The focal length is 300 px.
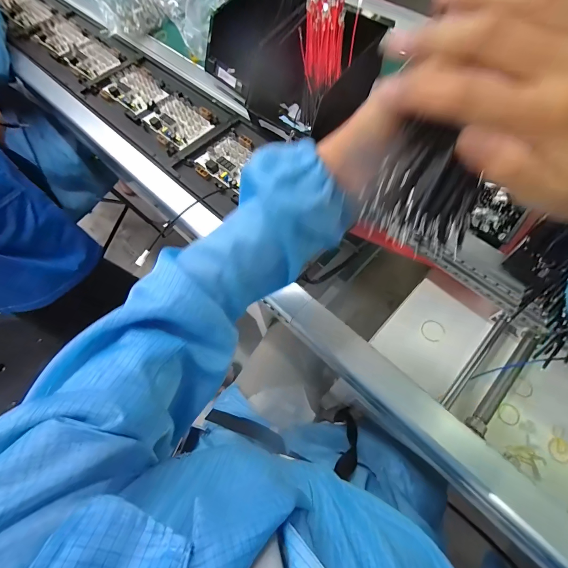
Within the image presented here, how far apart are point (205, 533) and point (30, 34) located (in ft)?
3.963

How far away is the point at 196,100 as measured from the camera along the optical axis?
647mm

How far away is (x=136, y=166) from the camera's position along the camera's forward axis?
1.202 m

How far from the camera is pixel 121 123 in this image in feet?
2.055

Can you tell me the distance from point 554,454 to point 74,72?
1219 millimetres

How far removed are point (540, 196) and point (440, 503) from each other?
627mm

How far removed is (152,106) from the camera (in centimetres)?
65.5

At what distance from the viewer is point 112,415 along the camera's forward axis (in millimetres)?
192

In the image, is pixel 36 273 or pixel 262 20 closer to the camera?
pixel 36 273

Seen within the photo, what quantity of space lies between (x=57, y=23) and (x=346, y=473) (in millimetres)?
1260

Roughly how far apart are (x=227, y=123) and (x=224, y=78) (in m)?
0.092

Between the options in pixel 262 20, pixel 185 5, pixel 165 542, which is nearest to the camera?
pixel 165 542

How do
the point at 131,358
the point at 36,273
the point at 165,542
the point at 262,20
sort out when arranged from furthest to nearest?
1. the point at 262,20
2. the point at 36,273
3. the point at 131,358
4. the point at 165,542

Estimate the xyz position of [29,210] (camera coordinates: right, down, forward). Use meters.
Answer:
(-0.425, -0.123, 0.498)

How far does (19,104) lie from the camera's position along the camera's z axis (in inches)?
31.17

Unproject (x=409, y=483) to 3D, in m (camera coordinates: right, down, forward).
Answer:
(0.215, 0.341, 0.511)

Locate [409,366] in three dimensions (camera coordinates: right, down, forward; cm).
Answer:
(21.4, 14.1, 51.1)

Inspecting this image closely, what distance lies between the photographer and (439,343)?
0.521 meters

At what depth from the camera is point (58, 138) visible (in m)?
0.884

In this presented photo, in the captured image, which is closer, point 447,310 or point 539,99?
point 539,99

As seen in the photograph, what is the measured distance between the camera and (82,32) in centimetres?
79.0

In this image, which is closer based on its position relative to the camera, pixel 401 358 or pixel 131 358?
pixel 131 358

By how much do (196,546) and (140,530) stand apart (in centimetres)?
3.0
